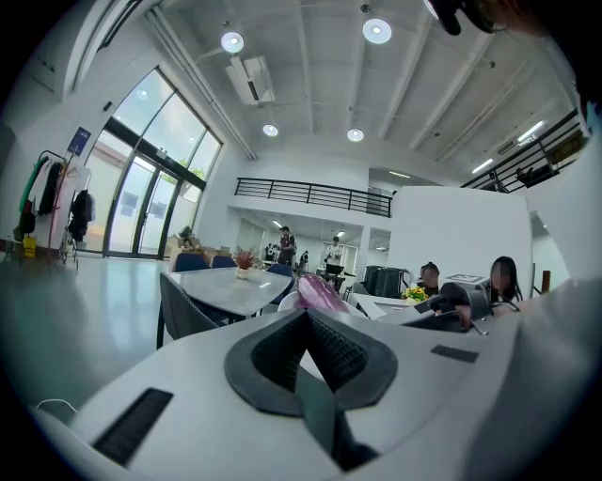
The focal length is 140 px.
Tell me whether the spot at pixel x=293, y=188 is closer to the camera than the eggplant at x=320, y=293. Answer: No
